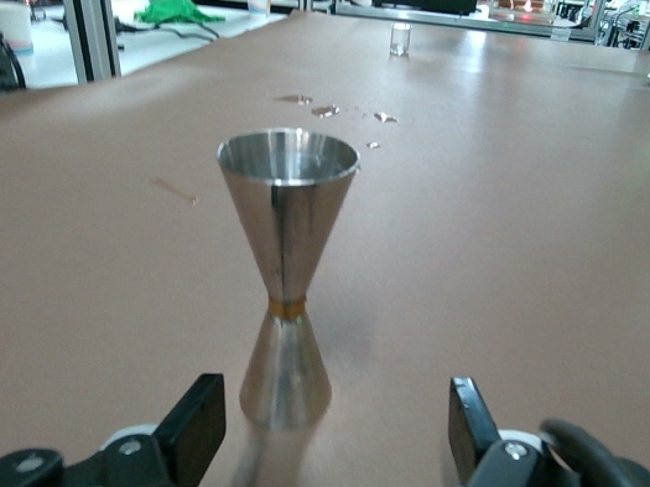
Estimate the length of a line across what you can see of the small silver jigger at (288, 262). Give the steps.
Actual span: about 12.6 cm
Endpoints: (288, 129), (288, 428)
Span in pixels = 428 - 129 = 299 px
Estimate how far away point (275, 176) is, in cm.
17.4
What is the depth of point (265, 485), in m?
0.182
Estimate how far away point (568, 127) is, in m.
0.667
